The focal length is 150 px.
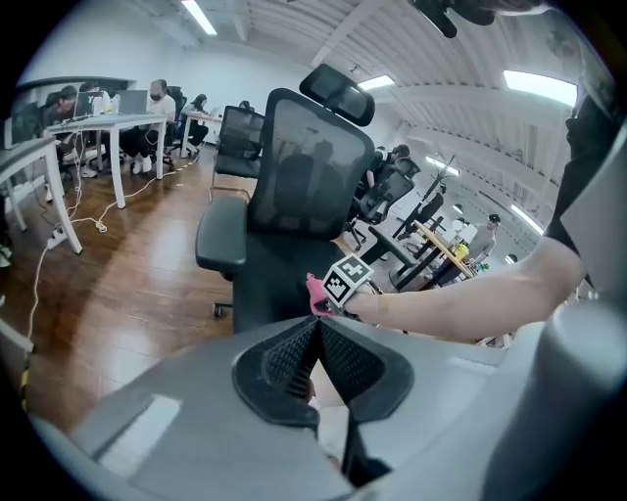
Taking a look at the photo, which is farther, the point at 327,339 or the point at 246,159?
the point at 246,159

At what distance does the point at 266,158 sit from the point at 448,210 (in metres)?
5.619

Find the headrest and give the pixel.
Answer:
(336, 93)

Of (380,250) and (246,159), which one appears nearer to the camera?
(380,250)

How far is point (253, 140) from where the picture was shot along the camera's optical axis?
125.9 cm

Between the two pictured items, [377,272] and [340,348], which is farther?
[377,272]

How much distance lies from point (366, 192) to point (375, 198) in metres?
0.113

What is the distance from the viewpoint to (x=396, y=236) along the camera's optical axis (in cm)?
183.7

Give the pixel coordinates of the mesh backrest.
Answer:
[309, 161]

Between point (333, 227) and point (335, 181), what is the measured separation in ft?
0.665

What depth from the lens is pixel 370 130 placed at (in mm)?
3037

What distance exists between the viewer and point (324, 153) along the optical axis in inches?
19.75

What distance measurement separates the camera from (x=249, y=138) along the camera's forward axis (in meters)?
1.228

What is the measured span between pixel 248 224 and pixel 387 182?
4.559ft

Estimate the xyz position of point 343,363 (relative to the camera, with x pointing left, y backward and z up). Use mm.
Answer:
(-19, -78, -73)

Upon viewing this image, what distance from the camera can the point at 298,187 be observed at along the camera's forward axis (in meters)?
0.519

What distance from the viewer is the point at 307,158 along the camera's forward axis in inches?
19.13

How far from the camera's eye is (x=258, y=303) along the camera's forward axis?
0.339 meters

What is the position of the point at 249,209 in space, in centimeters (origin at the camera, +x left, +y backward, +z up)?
(22.7, -49.3, 13.6)
